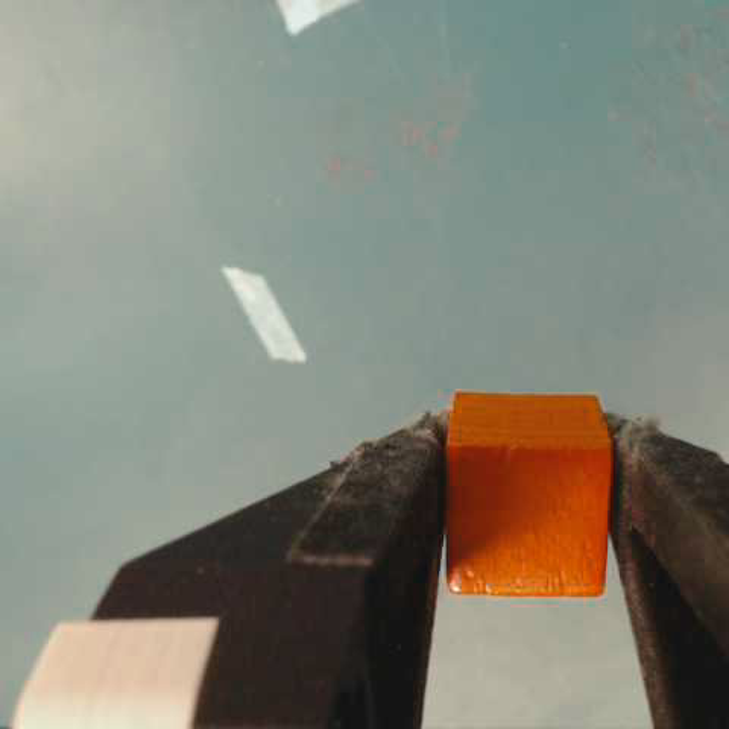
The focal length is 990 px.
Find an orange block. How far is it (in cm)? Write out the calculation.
Pixel: (527, 509)
Opposite edges: (530, 395), (530, 597)
Apparent size = 597 − 395 = 202 px
Actual size ≈ 2.8 cm
Distance from the camera = focal length × actual size ÷ apparent size = 990 × 2.8 ÷ 202 = 13.7 cm
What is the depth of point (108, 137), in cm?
29.8
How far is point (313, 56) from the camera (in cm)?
29.0
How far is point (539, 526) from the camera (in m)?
0.129
